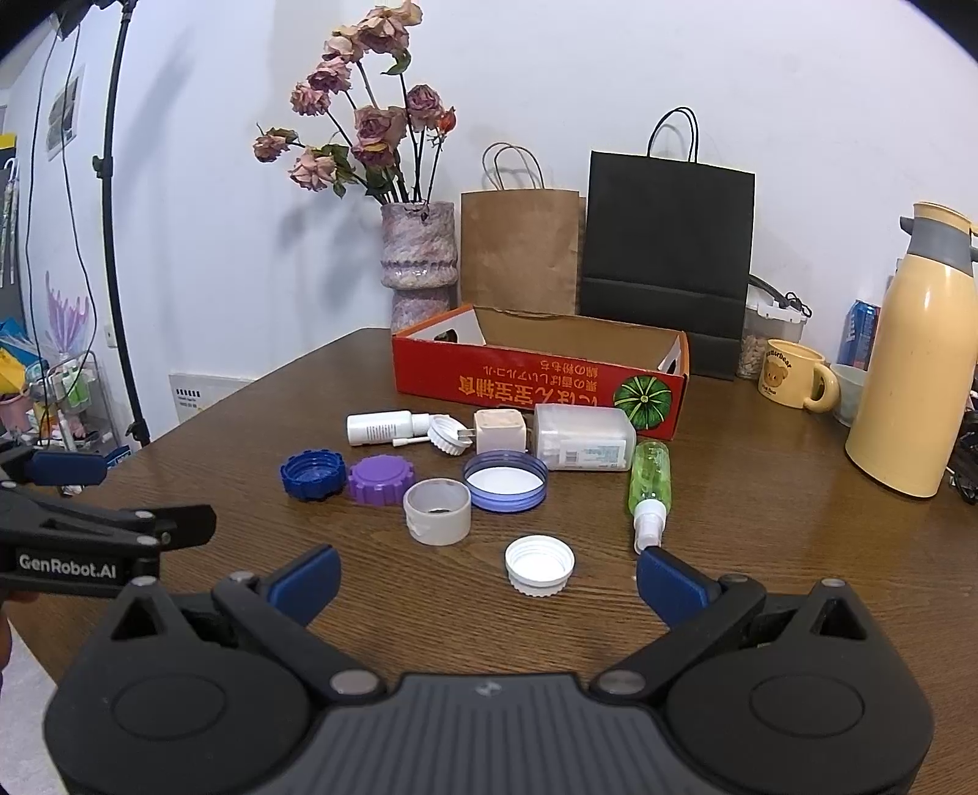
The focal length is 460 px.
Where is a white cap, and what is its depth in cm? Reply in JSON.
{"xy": [538, 561], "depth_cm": 26.6}
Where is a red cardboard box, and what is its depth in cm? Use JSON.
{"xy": [470, 354], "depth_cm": 48.7}
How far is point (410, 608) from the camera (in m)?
0.25
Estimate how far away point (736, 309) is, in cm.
59.2
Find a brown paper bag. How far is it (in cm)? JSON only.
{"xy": [521, 238], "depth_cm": 69.3}
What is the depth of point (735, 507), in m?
0.34
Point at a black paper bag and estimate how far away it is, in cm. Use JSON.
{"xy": [670, 227], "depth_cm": 57.7}
